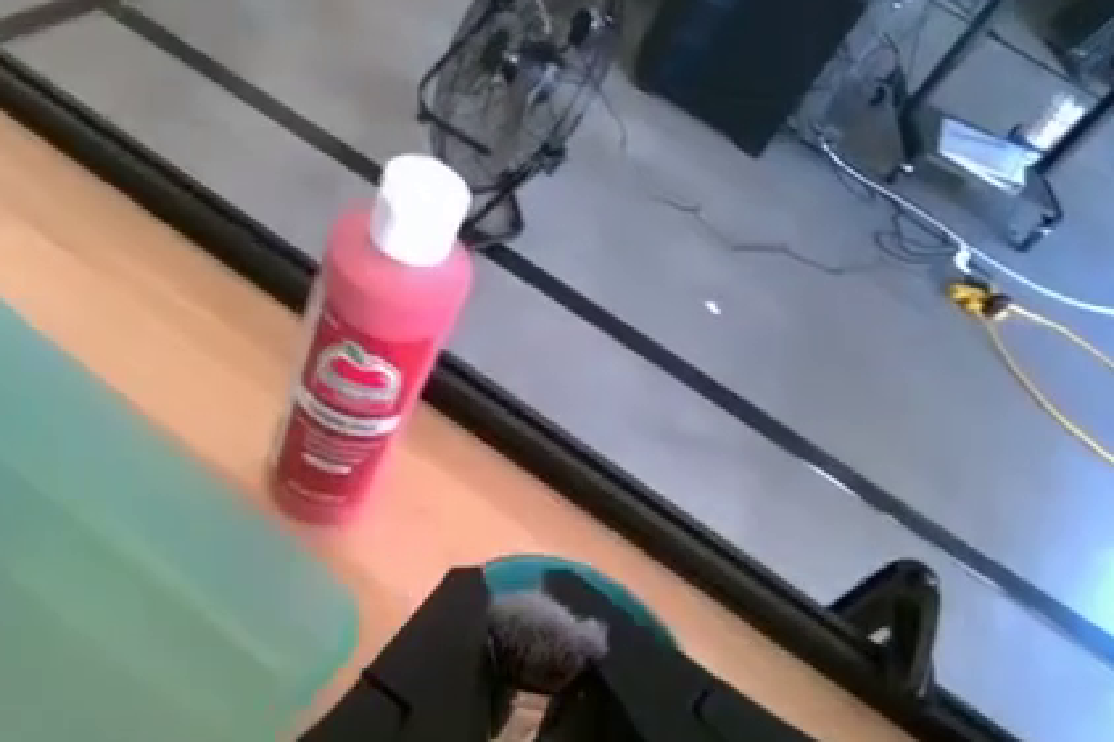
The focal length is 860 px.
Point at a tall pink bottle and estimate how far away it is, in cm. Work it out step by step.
Pixel: (394, 283)
Endpoints: (308, 319), (433, 361)
Apparent size = sqrt((433 - 308)^2 + (361 - 319)^2) = 132 px
True size ≈ 4.5 cm
Distance = focal length * true size / apparent size = 860 * 4.5 / 132 = 29.3 cm
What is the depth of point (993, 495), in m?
1.983
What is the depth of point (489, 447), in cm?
42.8
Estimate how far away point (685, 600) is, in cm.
41.2
